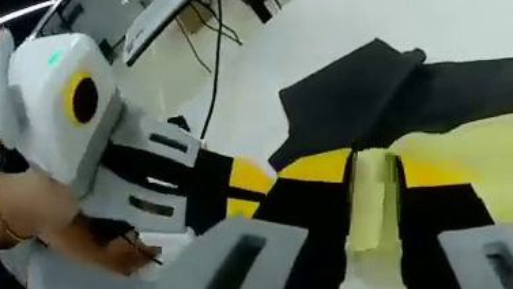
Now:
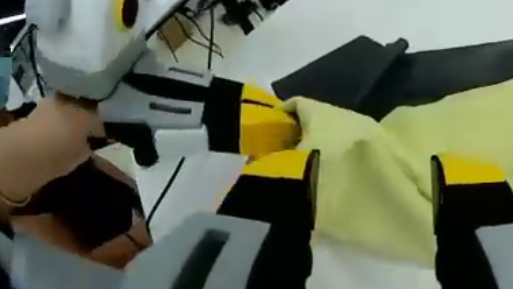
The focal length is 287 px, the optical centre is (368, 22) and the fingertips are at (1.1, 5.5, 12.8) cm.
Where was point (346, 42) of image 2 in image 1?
[361, 46]
